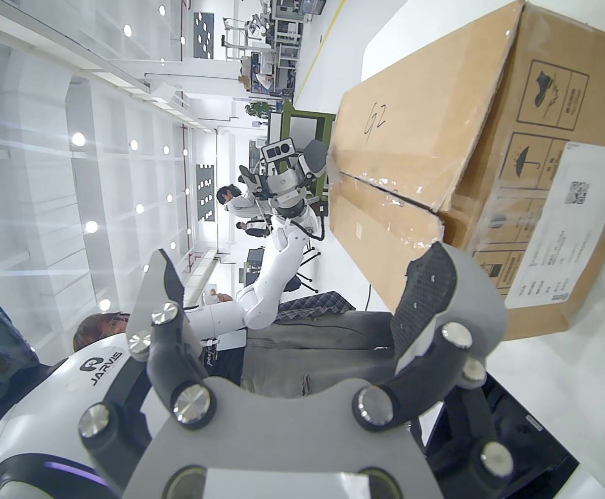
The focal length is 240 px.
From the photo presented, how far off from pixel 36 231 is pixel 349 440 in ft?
17.861

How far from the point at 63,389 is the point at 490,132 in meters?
0.587

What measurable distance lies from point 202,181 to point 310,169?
7198 mm

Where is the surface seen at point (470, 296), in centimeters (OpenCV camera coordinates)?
(4.9, 1.4, 7.2)

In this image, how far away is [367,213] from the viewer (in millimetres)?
295

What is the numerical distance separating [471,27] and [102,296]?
20.797 ft

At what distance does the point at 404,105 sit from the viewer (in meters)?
0.207

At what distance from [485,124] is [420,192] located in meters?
0.062

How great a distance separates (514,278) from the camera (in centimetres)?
18.3

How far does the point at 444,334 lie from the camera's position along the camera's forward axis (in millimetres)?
67

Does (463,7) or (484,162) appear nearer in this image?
(484,162)

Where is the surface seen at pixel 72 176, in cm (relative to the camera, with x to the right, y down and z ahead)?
(-415.8, -131.0, 397.4)

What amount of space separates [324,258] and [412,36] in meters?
2.947

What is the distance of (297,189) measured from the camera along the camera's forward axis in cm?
42.5

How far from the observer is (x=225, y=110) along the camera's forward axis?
21.137 feet

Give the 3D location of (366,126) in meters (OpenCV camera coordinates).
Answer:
(0.076, -0.149, 0.287)

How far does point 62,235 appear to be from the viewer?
388.5 centimetres

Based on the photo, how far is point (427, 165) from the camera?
0.587 feet

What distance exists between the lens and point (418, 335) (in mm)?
76

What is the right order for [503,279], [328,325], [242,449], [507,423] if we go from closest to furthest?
[242,449]
[503,279]
[507,423]
[328,325]

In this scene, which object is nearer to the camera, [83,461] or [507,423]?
[83,461]

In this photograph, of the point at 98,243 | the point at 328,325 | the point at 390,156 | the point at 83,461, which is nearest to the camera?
the point at 390,156

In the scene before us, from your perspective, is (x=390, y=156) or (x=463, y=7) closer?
(x=390, y=156)
